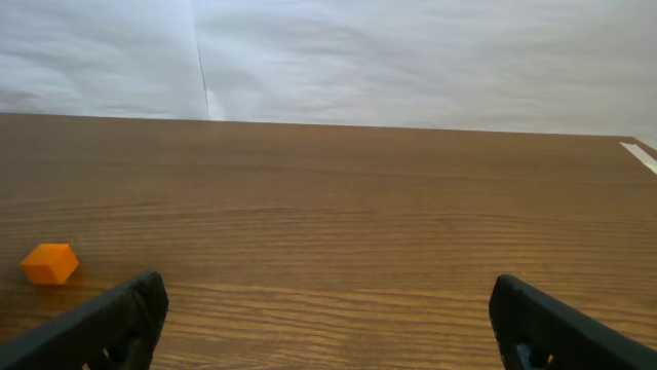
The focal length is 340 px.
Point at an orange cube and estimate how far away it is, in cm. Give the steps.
Pixel: (49, 263)
Opposite edges: (49, 244), (49, 284)
Size in the image = 284 − 244 = 40 px
True size ≈ 3.6 cm
Depth = focal length × true size ÷ size in the image = 340 × 3.6 ÷ 40 = 30.6 cm
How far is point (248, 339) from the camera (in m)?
0.264
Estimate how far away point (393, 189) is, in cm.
45.3
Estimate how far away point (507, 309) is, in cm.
8.9
